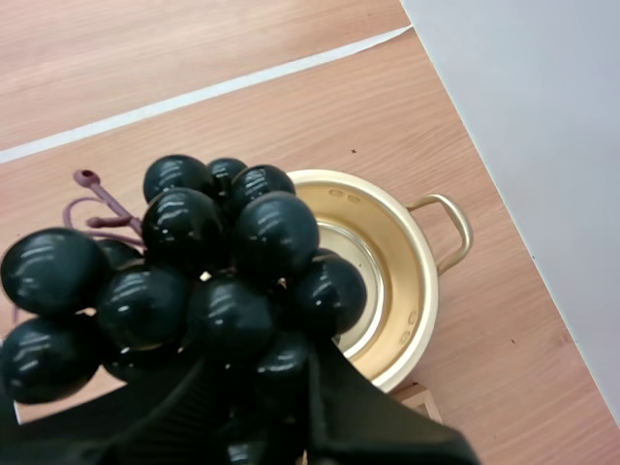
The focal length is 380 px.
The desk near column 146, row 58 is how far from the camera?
Roughly 368 mm
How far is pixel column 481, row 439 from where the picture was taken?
Roughly 311 mm
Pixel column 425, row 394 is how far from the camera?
Roughly 293 mm
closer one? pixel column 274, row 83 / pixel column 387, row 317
Pixel column 387, row 317
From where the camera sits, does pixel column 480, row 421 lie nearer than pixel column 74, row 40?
Yes
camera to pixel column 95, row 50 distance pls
Roughly 365 mm
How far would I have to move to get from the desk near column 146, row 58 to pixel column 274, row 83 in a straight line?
Roughly 128 mm
